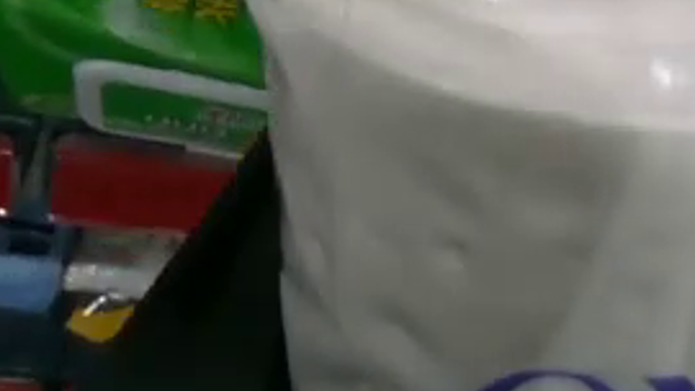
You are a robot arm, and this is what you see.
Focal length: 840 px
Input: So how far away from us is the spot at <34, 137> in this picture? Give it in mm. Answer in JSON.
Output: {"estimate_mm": 401}
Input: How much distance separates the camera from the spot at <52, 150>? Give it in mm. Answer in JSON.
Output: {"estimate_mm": 403}
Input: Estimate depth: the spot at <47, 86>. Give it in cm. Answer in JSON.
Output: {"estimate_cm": 35.8}
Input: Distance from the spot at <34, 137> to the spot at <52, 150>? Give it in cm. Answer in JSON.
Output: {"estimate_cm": 0.9}
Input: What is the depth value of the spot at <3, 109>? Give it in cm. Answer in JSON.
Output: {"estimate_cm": 40.2}
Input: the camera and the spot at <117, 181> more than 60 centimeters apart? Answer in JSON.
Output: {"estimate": false}
